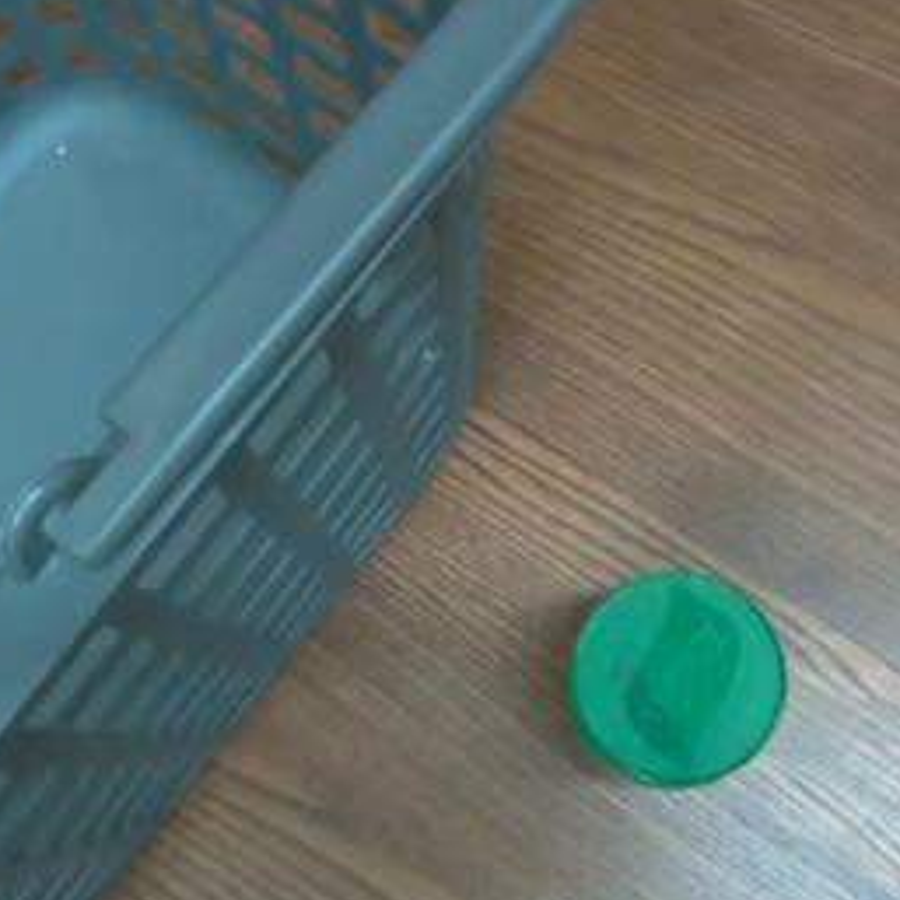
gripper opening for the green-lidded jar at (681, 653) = 6.5 cm
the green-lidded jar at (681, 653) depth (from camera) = 35.0 cm
